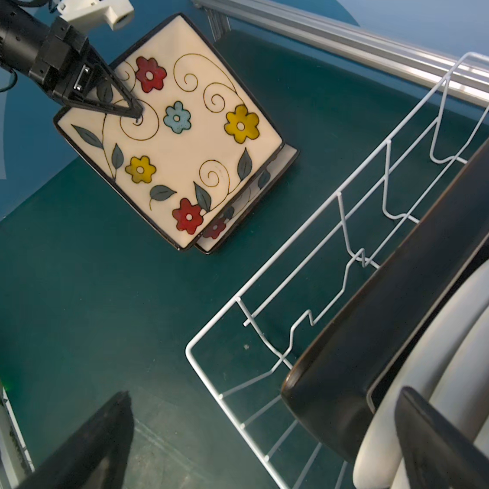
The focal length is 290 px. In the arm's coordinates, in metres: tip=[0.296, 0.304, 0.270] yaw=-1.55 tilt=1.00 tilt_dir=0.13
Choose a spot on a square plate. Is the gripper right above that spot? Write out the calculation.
Square plate: at (401, 315)
Going straight down, the gripper lands at: (296, 412)
Offset right in the picture ≈ 0.069 m
Offset up in the picture ≈ 0.040 m
Picture right, in the arm's axes = (cos(yaw), sin(yaw)) = (cos(-1.55), sin(-1.55)) = (0.021, -1.000)
Picture up, in the arm's axes = (-sin(yaw), cos(yaw)) = (1.000, 0.021)
Move = offset right · picture right + offset up · picture up = 0.069 · (0.021, -1.000) + 0.040 · (1.000, 0.021) = (0.041, -0.068) m
Target = tip + move = (0.296, 0.304) + (0.041, -0.068) = (0.337, 0.236) m
Distance to move = √(0.041² + (-0.068)²) = 0.079 m
Lined up (within 0.02 m)? 0.079 ≥ 0.02, so no
